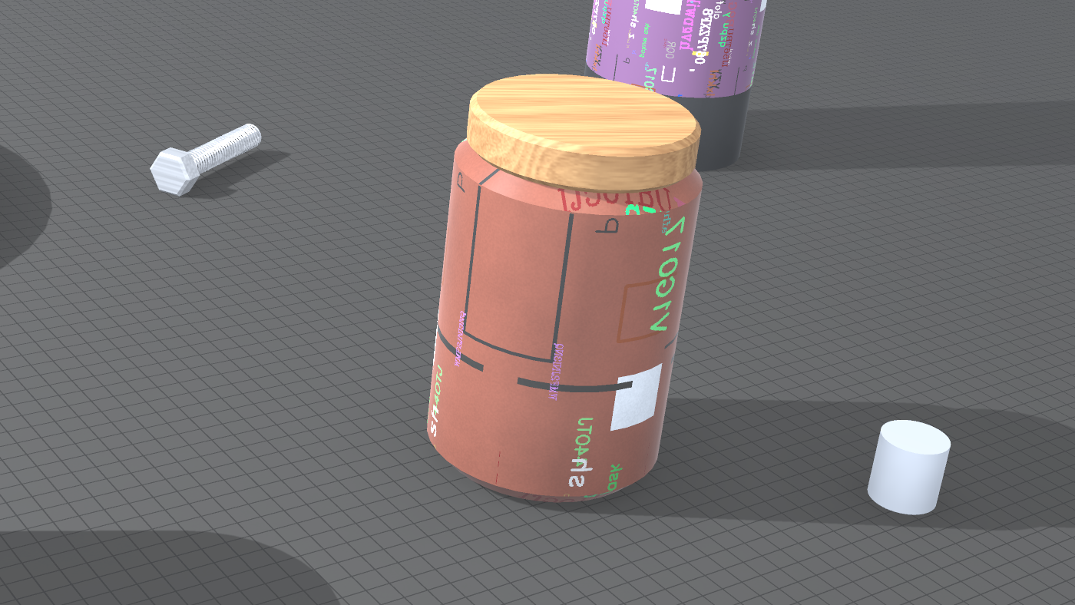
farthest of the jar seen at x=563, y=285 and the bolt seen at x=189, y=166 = bolt
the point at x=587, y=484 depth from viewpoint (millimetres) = 580
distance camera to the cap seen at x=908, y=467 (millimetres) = 600
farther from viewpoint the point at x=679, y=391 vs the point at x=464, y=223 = point at x=679, y=391
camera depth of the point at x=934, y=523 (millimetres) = 604
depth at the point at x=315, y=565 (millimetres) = 538
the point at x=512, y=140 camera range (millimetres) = 540
